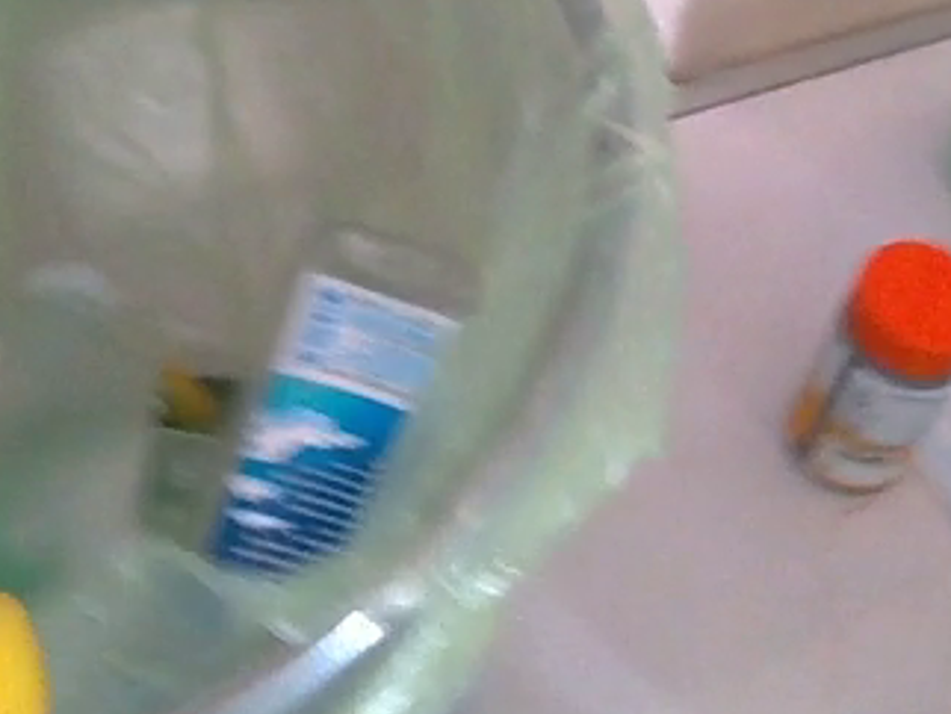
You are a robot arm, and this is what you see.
**Question:** Toward which side of the frame must the blue-labelled bottle seen at column 320, row 414 be moved to get to the bin seen at column 541, row 75? Choose left or right.
(a) left (b) right
**Answer:** (b)

**Question:** To drag the blue-labelled bottle seen at column 320, row 414 across to the bin seen at column 541, row 75, does it go up or down in the image?
(a) down (b) up
**Answer:** (b)

